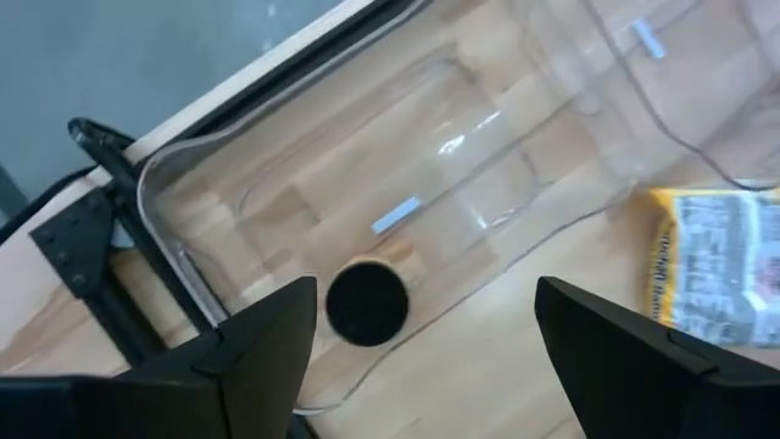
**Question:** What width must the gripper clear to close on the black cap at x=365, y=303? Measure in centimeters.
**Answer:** 4.6 centimeters.

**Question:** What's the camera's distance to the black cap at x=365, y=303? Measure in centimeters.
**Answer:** 21.1 centimeters.

